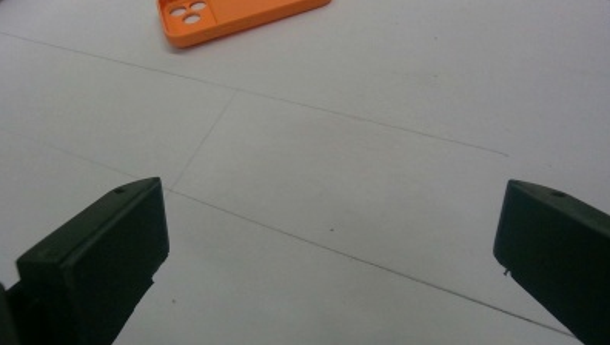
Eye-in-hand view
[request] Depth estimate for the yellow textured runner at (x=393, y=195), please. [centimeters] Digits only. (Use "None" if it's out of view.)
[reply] None
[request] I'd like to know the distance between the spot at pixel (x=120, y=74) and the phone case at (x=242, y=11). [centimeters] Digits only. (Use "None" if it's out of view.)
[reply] 12.1
